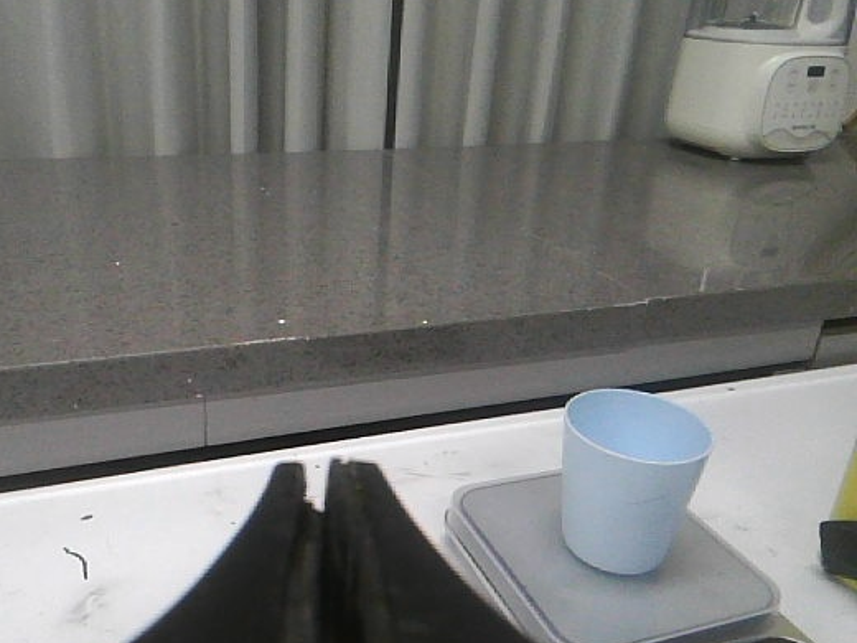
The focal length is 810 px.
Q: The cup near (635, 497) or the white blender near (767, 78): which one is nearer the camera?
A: cup
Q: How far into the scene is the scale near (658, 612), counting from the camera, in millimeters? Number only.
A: 429
